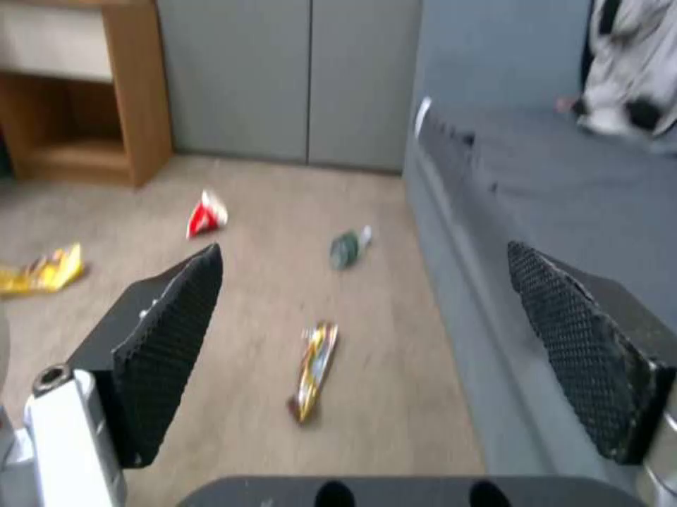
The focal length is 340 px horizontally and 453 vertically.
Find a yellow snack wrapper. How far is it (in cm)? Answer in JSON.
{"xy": [53, 272], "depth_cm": 78.3}
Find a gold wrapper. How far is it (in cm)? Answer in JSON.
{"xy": [323, 336], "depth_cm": 69.9}
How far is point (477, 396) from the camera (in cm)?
58.6
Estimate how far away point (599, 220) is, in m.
0.509
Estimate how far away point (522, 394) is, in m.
0.434
